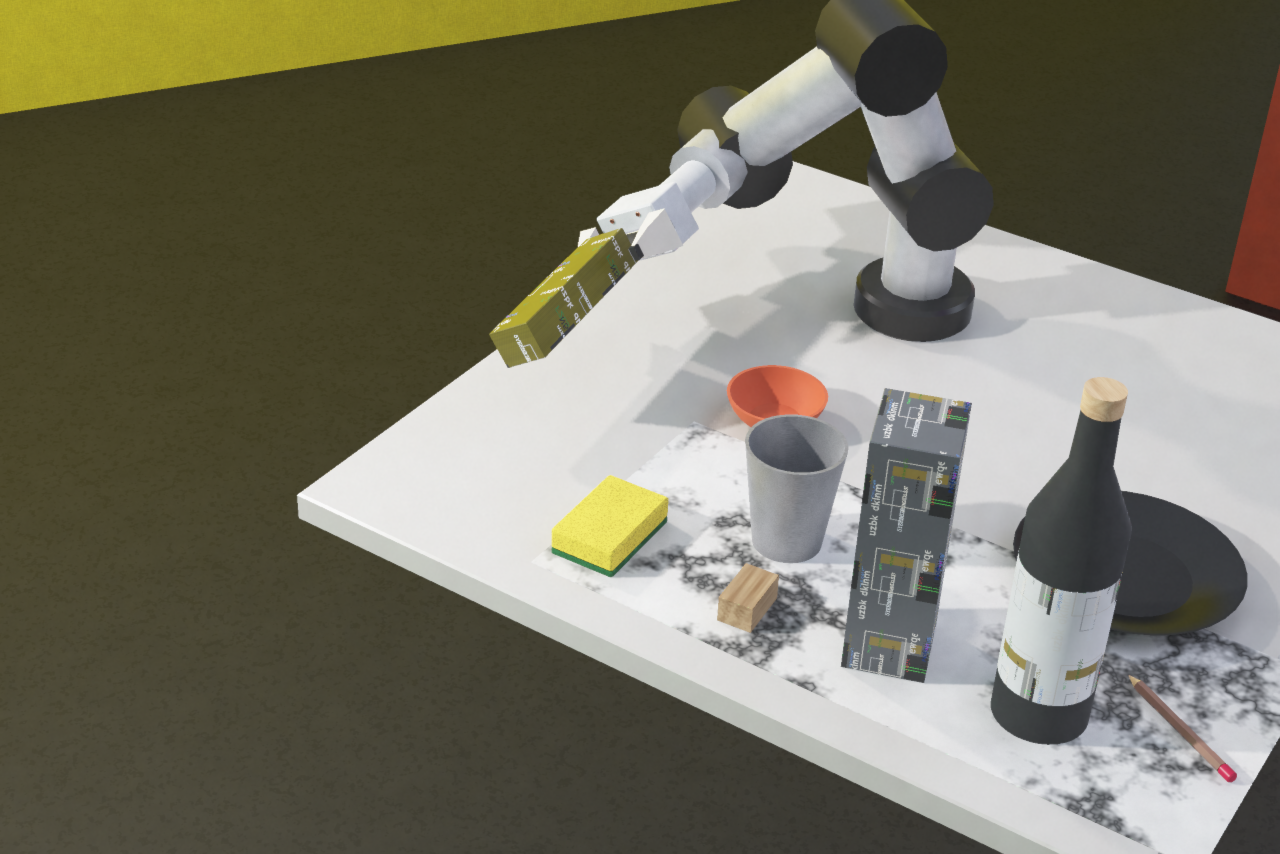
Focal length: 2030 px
(1) Which sits in front relative to the camera, the point at (869, 378) or the block @ (747, 597)? Reply in plain English.
Solution: Of the two, the point at (869, 378) and the block @ (747, 597), the one nearest the camera is the block @ (747, 597).
(2) Is the point at (1023, 684) at less than 0.8 m from the camera?
Solution: No
(3) how far is the bottle @ (1066, 582) from the block @ (747, 597) in real life
A rough figure will do. Reply in plain English.
Solution: Measured in 3D, the distance from the block @ (747, 597) to the bottle @ (1066, 582) is 0.3 m.
(4) How far is the pencil @ (1184, 731) from me, looking through this camera? A rough figure will do. Reply in plain English.
Solution: The z-distance from the camera to the pencil @ (1184, 731) is 1.5 m.
(5) What's the length of the vector from the box @ (904, 533) to the point at (45, 257)? A rough figure will do. Reply in plain English.
Solution: The distance separating the box @ (904, 533) and the point at (45, 257) is roughly 2.6 m.
(6) How far into the scene is the box @ (904, 533), counting from the camera? A rough figure will do. Reply in plain English.
Solution: The distance from the camera to the box @ (904, 533) is 1.5 m.
(7) Compute the depth of the point at (356, 618) in camera coordinates. A rough figure will do. Reply in plain English.
Solution: The camera is separated from the point at (356, 618) by 3.0 m.
(8) Which is nearest the camera out of the bottle @ (1066, 582) and the point at (446, 303)? Reply in plain English.
Solution: Weighing the bottle @ (1066, 582) against the point at (446, 303) for camera distance, the nearer is the bottle @ (1066, 582).
